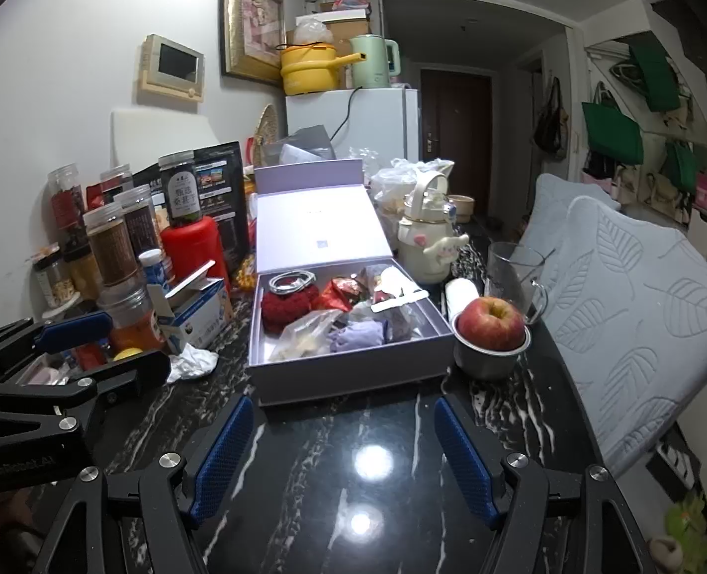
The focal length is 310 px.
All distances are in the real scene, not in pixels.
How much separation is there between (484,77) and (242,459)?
165.35 inches

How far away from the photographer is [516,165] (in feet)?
9.32

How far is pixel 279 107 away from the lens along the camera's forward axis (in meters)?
1.14

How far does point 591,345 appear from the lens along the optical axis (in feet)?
1.26

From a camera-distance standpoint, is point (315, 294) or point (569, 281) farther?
point (569, 281)

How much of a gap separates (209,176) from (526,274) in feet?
1.77

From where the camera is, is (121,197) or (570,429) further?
(121,197)

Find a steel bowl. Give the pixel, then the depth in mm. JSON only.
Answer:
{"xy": [486, 365], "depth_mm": 300}

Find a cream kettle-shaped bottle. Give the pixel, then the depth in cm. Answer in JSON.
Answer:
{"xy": [425, 244], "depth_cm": 48.1}

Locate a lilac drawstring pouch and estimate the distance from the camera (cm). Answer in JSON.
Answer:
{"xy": [358, 336], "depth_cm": 33.4}

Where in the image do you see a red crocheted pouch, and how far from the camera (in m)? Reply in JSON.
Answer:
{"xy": [283, 306], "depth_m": 0.395}

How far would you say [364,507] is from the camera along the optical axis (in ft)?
0.66

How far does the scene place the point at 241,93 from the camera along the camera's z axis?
844 millimetres

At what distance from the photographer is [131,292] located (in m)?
0.32

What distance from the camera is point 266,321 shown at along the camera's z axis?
0.40m

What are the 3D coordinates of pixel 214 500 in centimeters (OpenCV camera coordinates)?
(-4.2, 6.4, 6.9)

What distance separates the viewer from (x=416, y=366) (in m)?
0.32

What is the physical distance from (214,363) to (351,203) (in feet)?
1.26

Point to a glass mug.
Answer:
[512, 276]

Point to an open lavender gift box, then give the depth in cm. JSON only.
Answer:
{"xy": [350, 368], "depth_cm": 30.3}

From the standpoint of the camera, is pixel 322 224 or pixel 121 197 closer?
pixel 121 197

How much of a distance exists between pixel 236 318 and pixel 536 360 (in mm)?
446

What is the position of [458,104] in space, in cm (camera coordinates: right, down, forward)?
(129.6, -228.0, 314.2)
